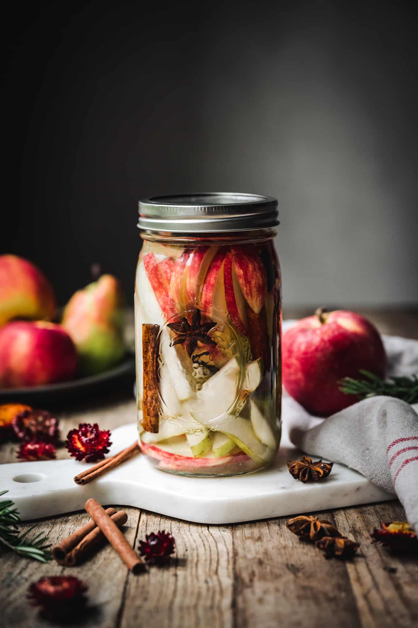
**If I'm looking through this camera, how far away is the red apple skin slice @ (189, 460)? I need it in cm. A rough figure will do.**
63 cm.

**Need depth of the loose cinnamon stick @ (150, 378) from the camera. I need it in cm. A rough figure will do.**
64 cm.

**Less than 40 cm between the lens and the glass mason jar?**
Nope.

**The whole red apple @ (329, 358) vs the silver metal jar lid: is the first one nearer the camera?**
Nope.

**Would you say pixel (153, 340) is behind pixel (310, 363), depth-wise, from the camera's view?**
Nope.

